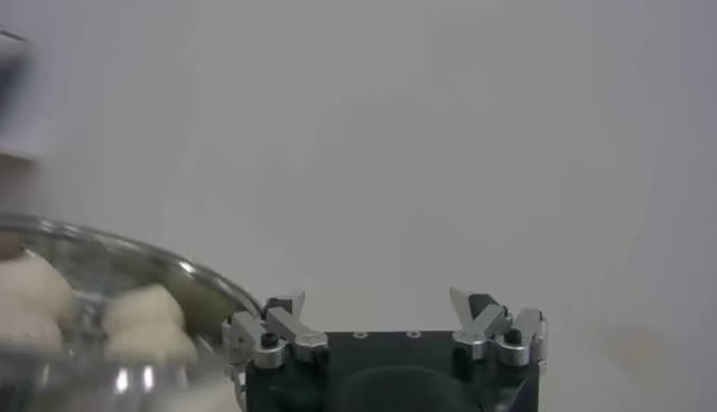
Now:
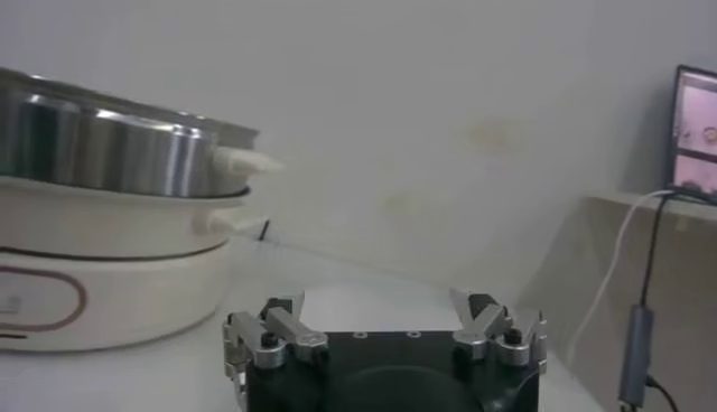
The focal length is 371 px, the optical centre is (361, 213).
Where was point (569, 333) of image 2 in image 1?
out of view
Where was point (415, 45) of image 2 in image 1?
[515, 210]
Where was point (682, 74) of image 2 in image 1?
out of view
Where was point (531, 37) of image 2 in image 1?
[691, 219]
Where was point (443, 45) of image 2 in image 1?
[554, 215]
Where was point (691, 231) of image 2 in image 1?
out of view
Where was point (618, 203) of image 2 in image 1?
out of view
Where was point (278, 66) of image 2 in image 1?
[346, 214]
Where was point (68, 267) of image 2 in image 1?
out of view
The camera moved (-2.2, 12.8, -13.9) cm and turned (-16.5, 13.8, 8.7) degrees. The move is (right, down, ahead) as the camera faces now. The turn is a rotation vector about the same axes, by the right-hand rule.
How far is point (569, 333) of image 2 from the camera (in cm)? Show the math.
In image 1: out of view, so can't triangulate
Depth ≈ 74.7 cm
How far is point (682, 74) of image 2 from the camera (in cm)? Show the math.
In image 1: out of view, so can't triangulate
Depth ≈ 64.9 cm
